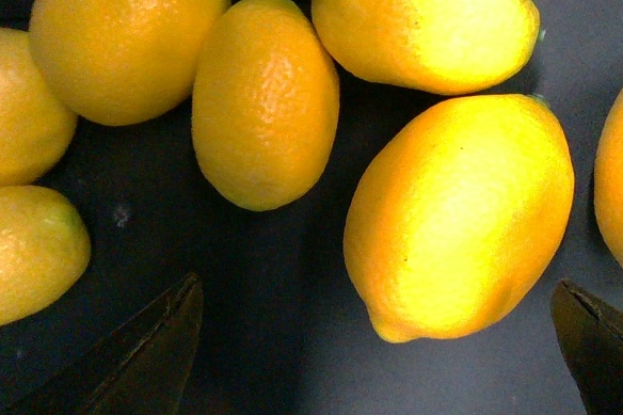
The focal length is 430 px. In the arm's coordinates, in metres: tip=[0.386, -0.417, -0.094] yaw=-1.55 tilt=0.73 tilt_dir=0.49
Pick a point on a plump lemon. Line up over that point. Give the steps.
Plump lemon: at (458, 214)
Going straight down, the gripper lands at: (397, 285)
Error right in the picture ≈ 0.016 m
Error up in the picture ≈ 0.020 m
Picture right, in the arm's axes = (cos(yaw), sin(yaw)) = (cos(-1.55), sin(-1.55)) = (0.021, -1.000)
Picture up, in the arm's axes = (-sin(yaw), cos(yaw)) = (1.000, 0.021)
Move = error right × picture right + error up × picture up = 0.016 × (0.021, -1.000) + 0.020 × (1.000, 0.021) = (0.020, -0.016) m
Target = tip + move = (0.386, -0.417) + (0.020, -0.016) = (0.406, -0.433) m
Distance to move = √(0.020² + (-0.016)²) = 0.026 m
Already lined up (within 0.02 m)? 0.026 ≥ 0.02, so no
